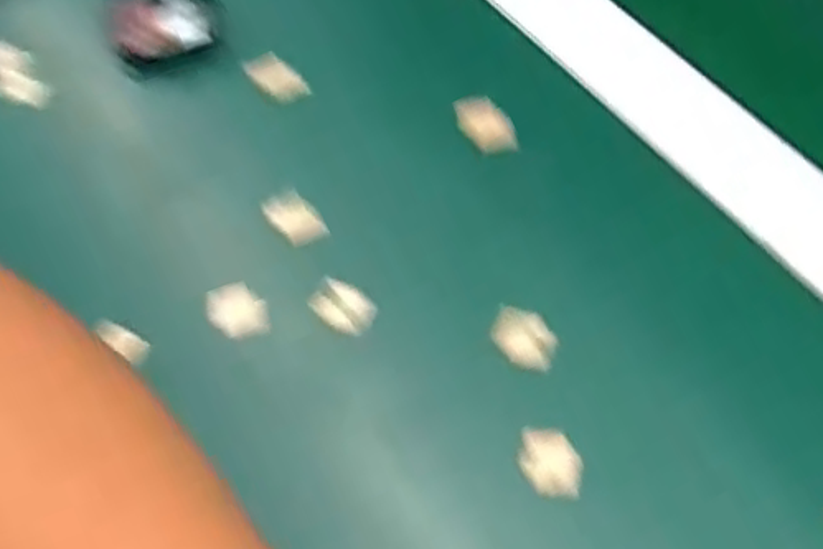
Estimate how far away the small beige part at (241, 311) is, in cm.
35.8
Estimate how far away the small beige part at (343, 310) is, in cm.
35.7
